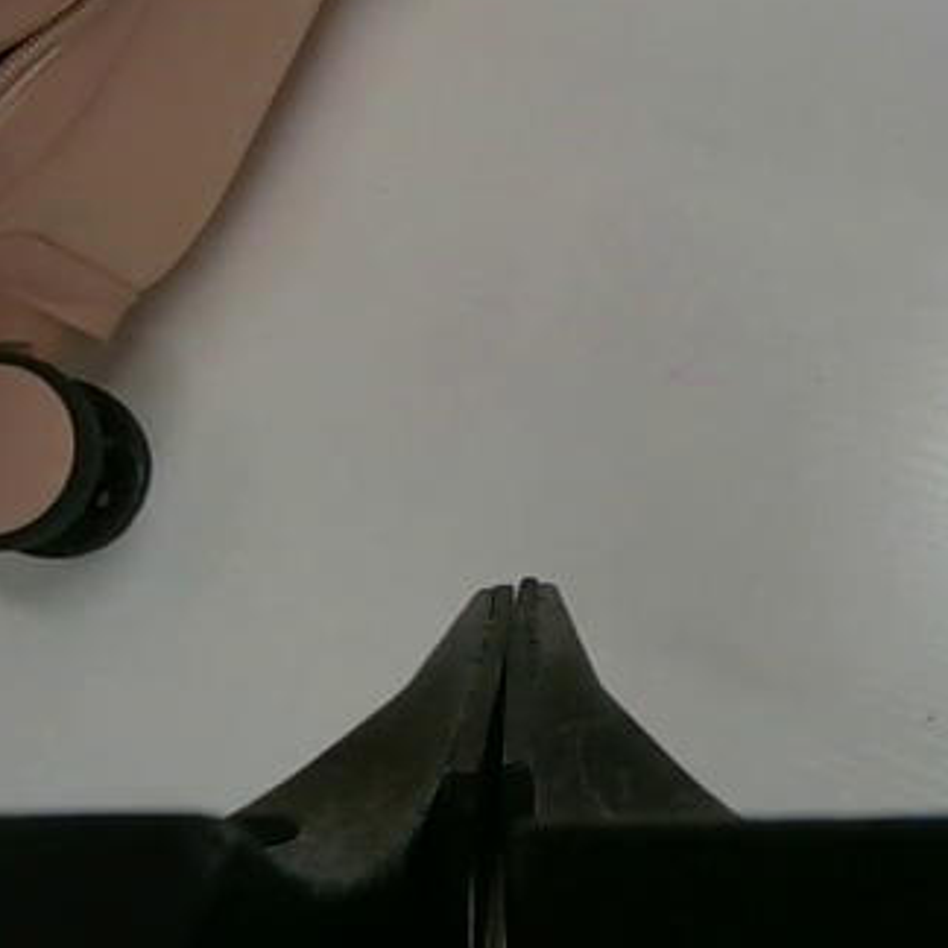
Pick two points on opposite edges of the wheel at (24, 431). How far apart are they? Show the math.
Actual span ≈ 5.1 cm
Edge pixels: (13, 548), (31, 359)
Apparent span = √((31 - 13)² + (548 - 359)²) = 190 px
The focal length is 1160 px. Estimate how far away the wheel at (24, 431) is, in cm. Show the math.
Distance = focal length · actual span / apparent span = 1160 · 5.1 / 190 = 31.1 cm
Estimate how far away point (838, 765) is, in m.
0.276
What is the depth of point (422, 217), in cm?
34.4
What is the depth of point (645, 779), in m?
0.085
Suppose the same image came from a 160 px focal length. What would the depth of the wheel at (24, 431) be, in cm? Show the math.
Distance = focal length · actual span / apparent span = 160 · 5.1 / 190 = 4.3 cm
